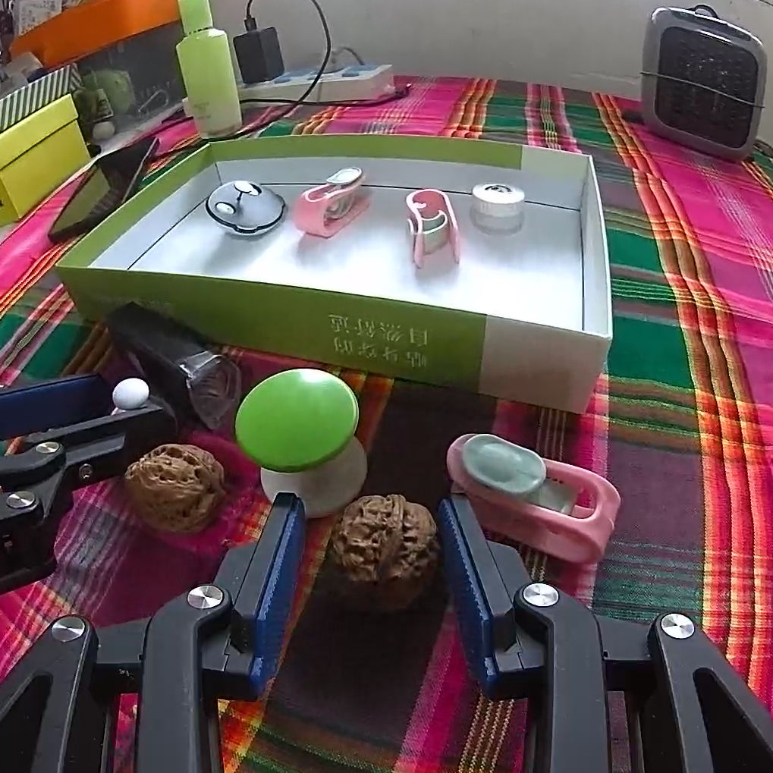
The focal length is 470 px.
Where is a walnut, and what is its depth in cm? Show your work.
Position in the image: (384, 550)
Edges: (328, 552), (439, 552)
Size in the image = 439 - 328 = 111 px
True size ≈ 2.7 cm
Distance from the camera = focal length × true size / size in the image = 470 × 2.7 / 111 = 11.4 cm
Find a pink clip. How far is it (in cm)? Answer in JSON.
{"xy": [530, 494], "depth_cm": 11.0}
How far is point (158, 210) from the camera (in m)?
0.25
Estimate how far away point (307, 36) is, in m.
0.53
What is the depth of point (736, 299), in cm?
17.5
